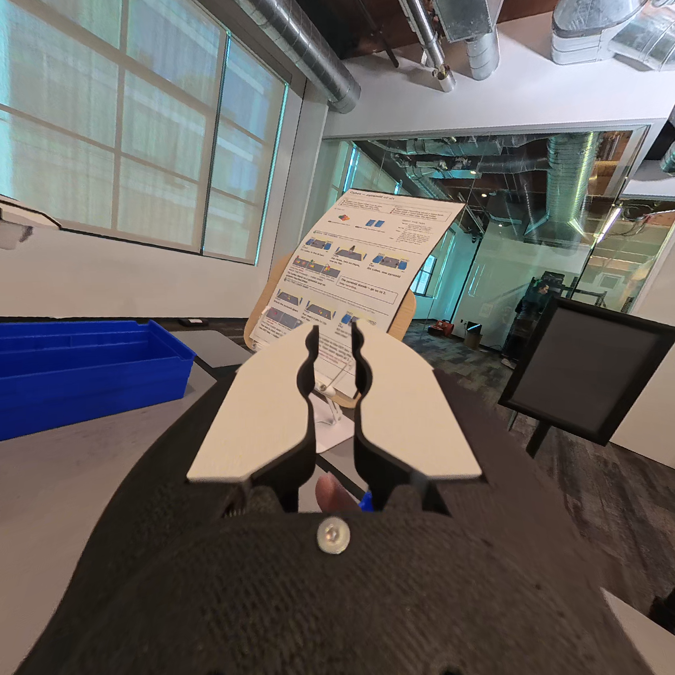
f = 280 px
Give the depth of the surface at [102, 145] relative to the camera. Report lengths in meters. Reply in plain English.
Its depth is about 2.26 m.
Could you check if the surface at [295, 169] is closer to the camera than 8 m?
Yes
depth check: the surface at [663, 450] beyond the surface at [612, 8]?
Yes
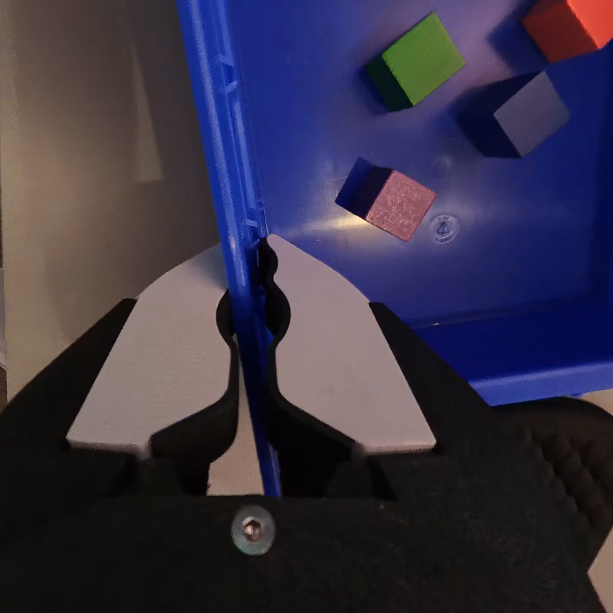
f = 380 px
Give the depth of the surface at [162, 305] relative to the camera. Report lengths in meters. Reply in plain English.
Its depth is about 0.09 m.
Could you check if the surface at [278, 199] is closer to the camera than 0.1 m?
No
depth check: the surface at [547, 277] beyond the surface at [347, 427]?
Yes
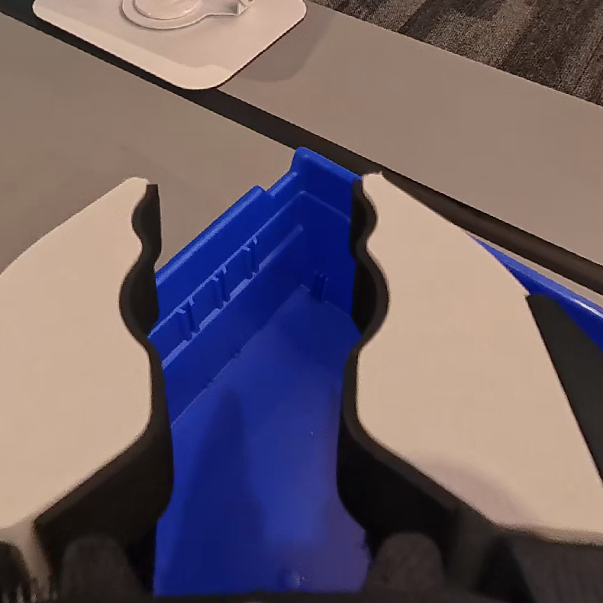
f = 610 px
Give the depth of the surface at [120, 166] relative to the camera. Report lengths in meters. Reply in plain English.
Its depth is about 0.43 m.
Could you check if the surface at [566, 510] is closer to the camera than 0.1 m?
Yes
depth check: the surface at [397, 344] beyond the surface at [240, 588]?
No
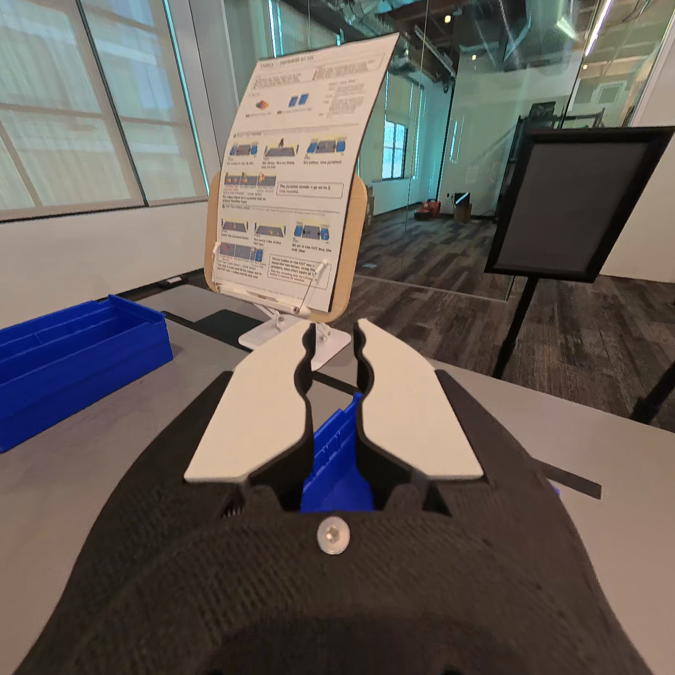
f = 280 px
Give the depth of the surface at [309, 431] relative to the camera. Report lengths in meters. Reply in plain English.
Its depth is about 0.07 m.
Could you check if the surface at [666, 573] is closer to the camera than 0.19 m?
No
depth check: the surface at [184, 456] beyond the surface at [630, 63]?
No
